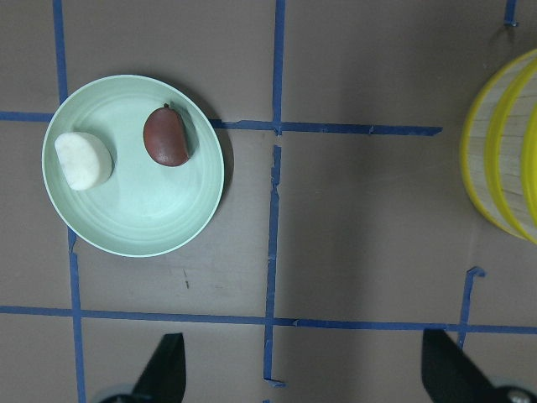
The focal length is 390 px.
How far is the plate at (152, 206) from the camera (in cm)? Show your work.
True size ~ 19.8 cm
Edge pixels: (66, 99), (198, 232)
Size in pixels = sqrt((198 - 66)**2 + (232 - 99)**2) = 187 px
Depth = focal length * true size / size in pixels = 390 * 19.8 / 187 = 41.3 cm
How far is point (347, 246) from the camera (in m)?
0.466
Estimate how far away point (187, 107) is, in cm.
41.7
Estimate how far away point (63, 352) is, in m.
0.499
